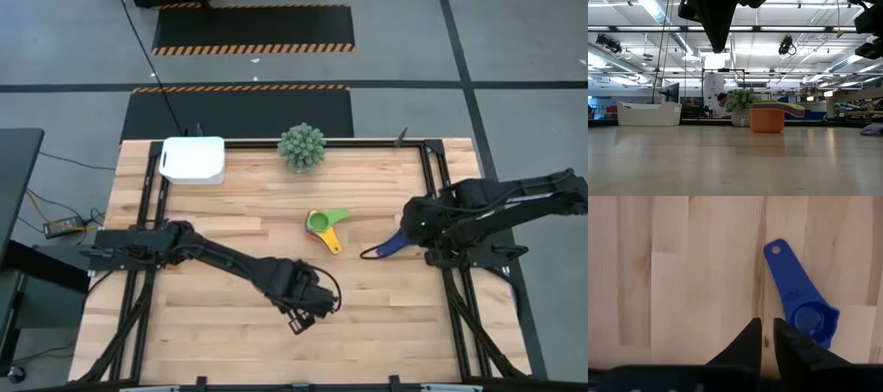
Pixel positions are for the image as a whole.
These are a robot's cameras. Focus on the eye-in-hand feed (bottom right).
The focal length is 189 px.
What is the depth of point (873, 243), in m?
0.214
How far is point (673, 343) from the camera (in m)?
0.247
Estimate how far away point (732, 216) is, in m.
0.222
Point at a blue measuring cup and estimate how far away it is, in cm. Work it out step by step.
Pixel: (805, 303)
Endpoints: (763, 251), (831, 341)
Span in the image = sqrt((831 - 763)**2 + (341 - 251)**2) = 113 px
True span ~ 12.8 cm
Distance from the camera = focal length * true span / span in the image = 189 * 12.8 / 113 = 21.4 cm
